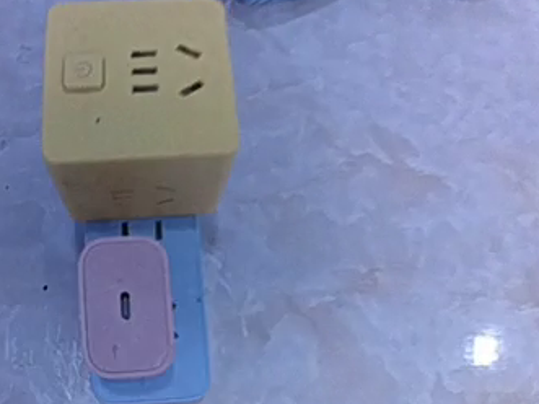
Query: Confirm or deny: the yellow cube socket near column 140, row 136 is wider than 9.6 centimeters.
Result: Nope.
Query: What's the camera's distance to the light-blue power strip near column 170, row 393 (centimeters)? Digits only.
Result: 20.4
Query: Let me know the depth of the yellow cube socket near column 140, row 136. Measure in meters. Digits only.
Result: 0.166
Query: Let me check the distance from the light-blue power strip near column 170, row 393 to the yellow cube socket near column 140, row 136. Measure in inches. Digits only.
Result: 3.8
